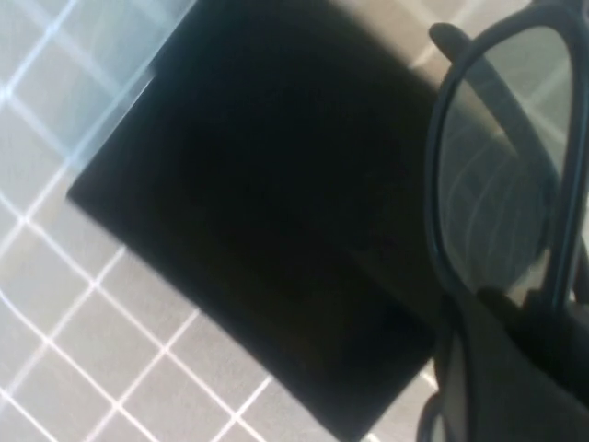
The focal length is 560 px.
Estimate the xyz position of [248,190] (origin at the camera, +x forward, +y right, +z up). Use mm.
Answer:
(248, -20, 19)

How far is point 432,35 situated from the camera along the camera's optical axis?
25.5 cm

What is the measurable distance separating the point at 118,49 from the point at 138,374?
0.170 meters

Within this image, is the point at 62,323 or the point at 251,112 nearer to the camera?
the point at 251,112

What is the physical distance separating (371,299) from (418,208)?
0.043 m

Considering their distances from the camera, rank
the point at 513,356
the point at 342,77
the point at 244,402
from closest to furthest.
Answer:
the point at 513,356 < the point at 342,77 < the point at 244,402

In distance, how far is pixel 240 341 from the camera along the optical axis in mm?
251

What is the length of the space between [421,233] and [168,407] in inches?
6.23

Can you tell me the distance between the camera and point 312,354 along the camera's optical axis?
24.2cm

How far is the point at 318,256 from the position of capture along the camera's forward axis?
0.241 metres

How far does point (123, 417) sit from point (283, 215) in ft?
0.471

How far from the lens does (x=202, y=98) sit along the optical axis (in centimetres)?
25.4

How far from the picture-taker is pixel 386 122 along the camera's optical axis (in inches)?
9.34

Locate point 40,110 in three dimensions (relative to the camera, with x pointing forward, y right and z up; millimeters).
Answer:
(300, -134, 65)

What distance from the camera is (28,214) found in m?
0.299

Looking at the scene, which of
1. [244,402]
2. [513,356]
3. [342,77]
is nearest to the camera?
[513,356]

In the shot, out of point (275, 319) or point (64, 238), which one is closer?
point (275, 319)

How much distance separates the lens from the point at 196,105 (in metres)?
0.255

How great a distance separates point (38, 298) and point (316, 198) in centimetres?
16.5

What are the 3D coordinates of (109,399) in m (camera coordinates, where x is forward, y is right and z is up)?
(0.295, -0.096, -0.087)

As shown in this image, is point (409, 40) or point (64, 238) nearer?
point (409, 40)

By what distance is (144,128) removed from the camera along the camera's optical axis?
262 mm

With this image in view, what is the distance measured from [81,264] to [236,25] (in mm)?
145
